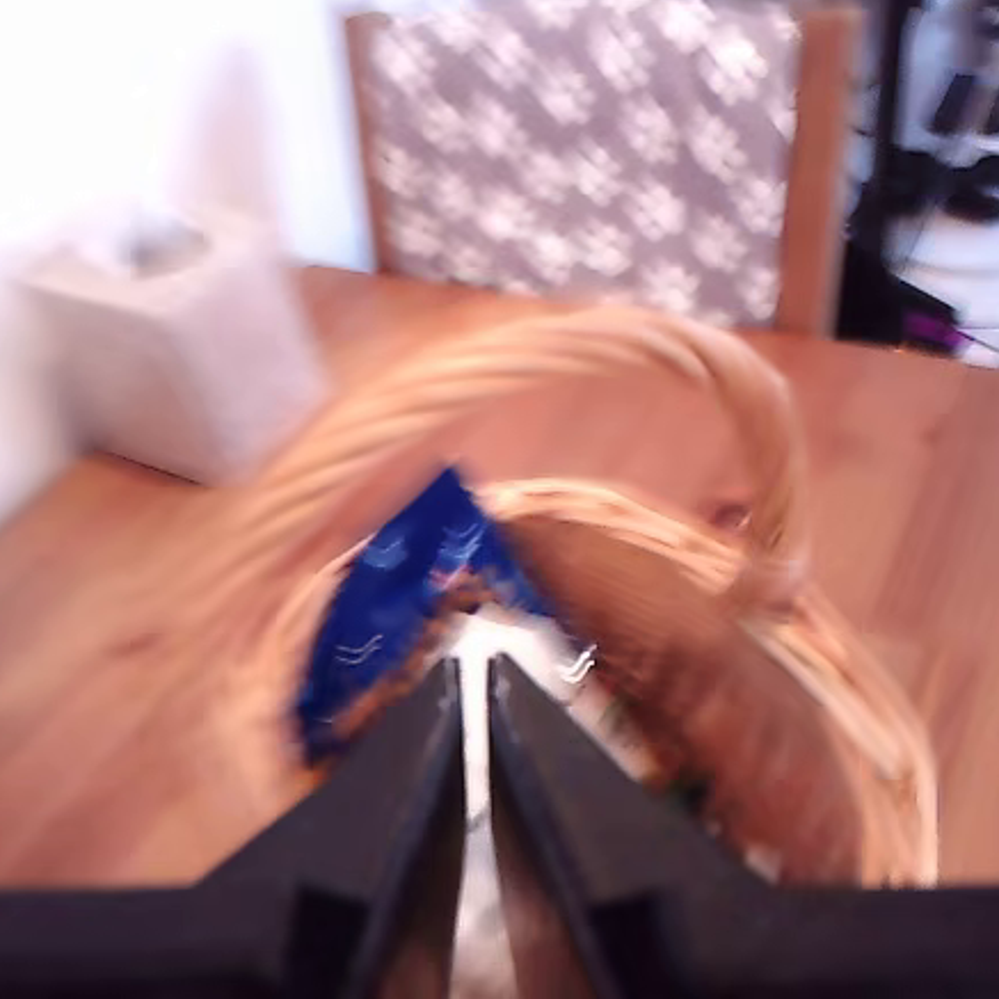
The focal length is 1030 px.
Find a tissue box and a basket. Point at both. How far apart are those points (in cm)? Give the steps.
Tissue box: at (186, 364), depth ~ 53.4 cm
Basket: at (750, 689), depth ~ 31.0 cm
Difference in the image plane ~ 25.3 cm
Depth difference = 53.4 - 31.0 = 22.4 cm
Straight-line distance = sqrt(difference in the image plane**2 + depth difference**2) = sqrt(25.3**2 + 22.4**2) = 33.8 cm
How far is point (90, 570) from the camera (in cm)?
53.6
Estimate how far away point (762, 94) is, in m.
0.549
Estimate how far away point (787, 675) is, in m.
0.288
